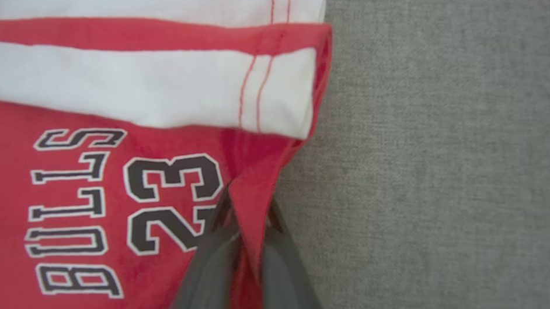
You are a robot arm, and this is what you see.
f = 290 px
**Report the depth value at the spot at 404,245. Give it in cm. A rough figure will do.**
About 9 centimetres.

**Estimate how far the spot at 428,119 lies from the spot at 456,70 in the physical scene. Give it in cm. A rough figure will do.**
About 2 centimetres.

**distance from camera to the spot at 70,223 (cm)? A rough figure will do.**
About 9 centimetres.

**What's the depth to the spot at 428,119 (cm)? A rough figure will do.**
About 10 centimetres.

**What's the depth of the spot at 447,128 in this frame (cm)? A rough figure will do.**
About 10 centimetres.

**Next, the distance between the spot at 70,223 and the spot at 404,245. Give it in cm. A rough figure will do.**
About 11 centimetres.

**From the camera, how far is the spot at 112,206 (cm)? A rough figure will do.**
About 9 centimetres.

